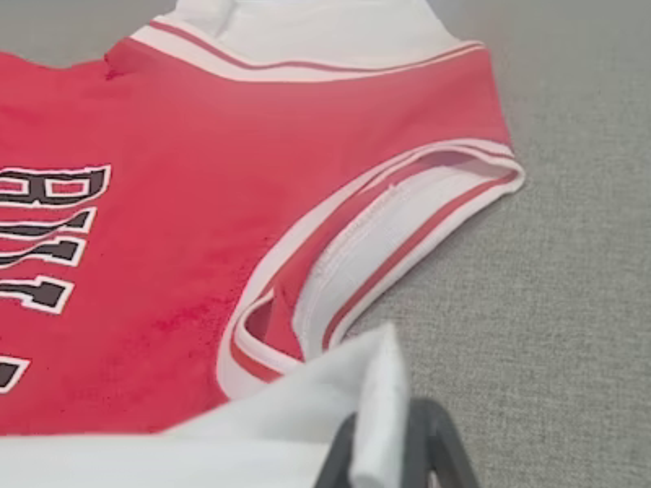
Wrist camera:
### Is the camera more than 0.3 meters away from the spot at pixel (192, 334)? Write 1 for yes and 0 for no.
0

